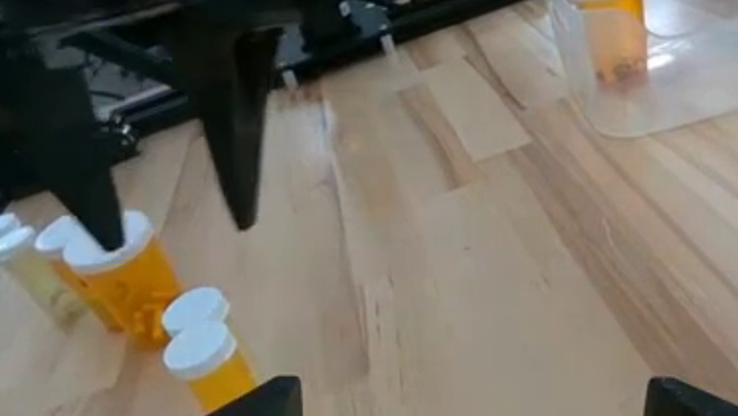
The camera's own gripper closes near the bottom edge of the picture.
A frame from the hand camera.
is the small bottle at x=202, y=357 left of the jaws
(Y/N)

Y

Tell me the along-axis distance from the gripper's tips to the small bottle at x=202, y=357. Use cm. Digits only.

11.8

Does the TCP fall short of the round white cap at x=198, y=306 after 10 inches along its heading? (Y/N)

N

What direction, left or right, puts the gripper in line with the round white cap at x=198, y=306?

left

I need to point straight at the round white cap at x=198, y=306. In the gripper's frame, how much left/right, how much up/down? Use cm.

left: 10.2 and down: 4.2

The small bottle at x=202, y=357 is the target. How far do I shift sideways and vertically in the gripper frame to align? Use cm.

left: 9.2 and down: 5.1

